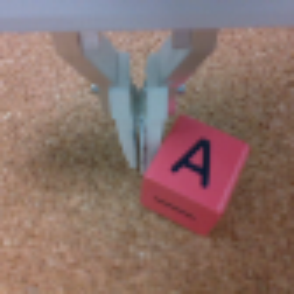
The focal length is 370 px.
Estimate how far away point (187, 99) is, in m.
0.221
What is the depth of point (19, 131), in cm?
21.8
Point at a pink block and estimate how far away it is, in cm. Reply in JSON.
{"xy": [190, 183], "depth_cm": 15.0}
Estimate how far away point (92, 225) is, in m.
0.181
